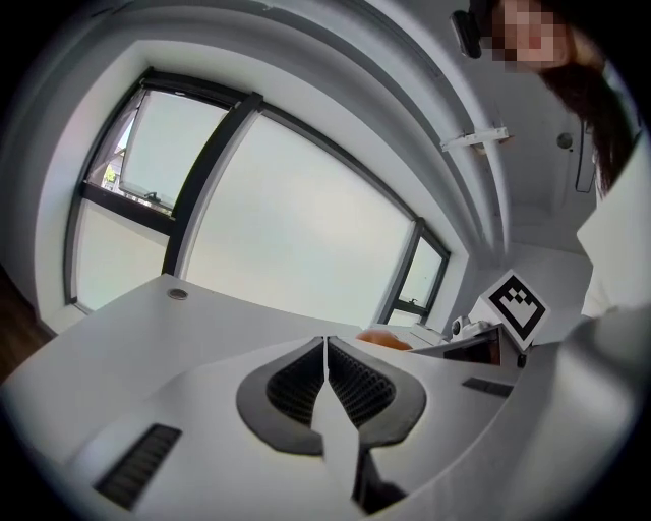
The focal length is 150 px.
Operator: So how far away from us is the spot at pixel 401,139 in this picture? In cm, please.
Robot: 74.8 cm
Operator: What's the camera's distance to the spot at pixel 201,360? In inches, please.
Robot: 8.1 in
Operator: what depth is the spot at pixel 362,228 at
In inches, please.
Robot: 44.7 in
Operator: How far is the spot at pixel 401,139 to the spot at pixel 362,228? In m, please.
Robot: 0.661 m
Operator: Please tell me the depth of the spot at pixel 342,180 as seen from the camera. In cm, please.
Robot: 99.9 cm
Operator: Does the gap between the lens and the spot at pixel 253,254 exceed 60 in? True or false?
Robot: false
